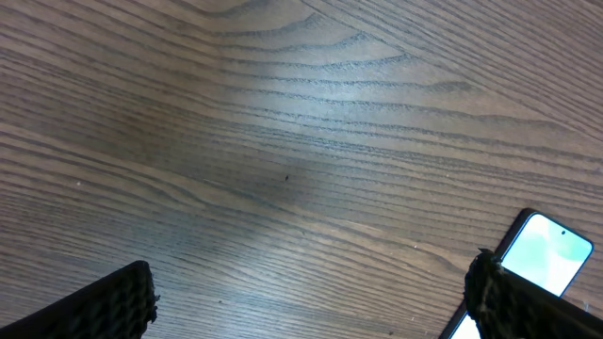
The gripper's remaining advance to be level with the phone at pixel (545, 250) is 12.0 centimetres.
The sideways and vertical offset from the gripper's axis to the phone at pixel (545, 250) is 19.6 centimetres to the right and 9.2 centimetres down.
